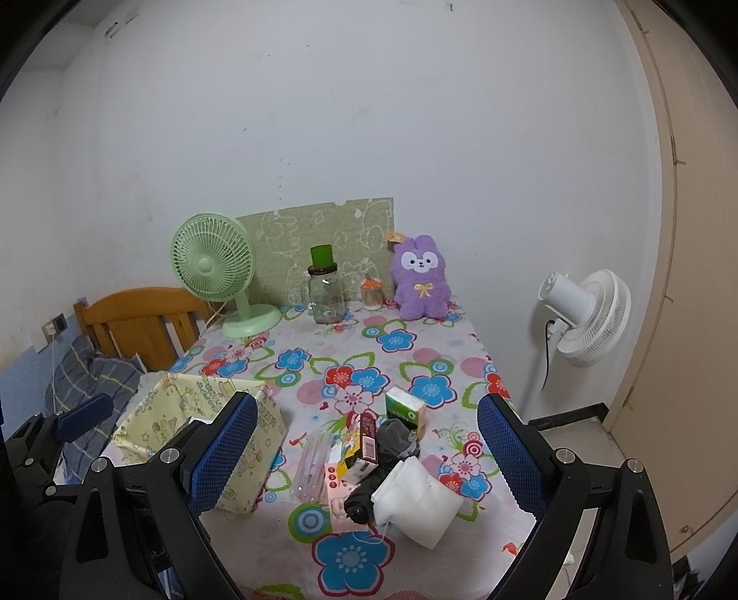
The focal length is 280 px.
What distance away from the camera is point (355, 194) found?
2.273ft

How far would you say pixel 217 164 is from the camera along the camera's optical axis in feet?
2.127

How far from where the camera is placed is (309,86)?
55.6 centimetres

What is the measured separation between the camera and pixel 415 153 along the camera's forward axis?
0.639 metres

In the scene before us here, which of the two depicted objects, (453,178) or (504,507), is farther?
(453,178)

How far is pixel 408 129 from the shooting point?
0.609 metres

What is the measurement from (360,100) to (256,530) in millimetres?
875

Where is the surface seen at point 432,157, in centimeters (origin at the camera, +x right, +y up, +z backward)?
(17.2, 41.1, -63.9)

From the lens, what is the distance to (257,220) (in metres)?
0.728

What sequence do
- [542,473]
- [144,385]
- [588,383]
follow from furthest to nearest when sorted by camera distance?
[588,383] → [144,385] → [542,473]

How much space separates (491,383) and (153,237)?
1.051m

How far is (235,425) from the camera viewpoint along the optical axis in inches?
3.47

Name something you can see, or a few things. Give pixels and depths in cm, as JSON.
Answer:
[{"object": "folded white cloth", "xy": [414, 499], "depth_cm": 23.2}, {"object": "green tissue pack", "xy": [404, 409], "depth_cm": 32.8}, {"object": "flowered table", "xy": [414, 333], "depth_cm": 61.8}]

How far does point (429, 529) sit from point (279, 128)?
2.827 ft

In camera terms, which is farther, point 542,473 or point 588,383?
point 588,383

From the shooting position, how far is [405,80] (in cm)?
54.5

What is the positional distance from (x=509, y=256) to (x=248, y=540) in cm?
86.6

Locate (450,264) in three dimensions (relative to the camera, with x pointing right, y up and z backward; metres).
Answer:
(0.236, 0.145, -0.762)
